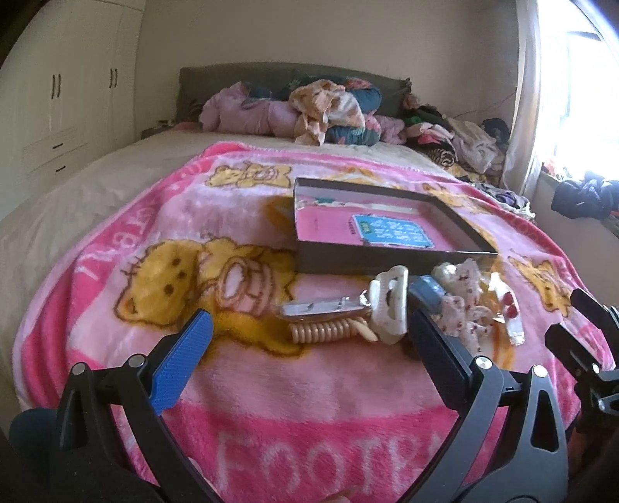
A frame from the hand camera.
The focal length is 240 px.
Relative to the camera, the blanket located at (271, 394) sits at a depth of 0.147 m.
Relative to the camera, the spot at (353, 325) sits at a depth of 0.192 m.
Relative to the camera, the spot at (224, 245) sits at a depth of 0.288 m.
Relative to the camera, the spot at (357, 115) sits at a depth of 1.137 m.
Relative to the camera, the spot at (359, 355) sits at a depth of 0.183 m.
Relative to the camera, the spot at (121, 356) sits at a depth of 0.143 m.
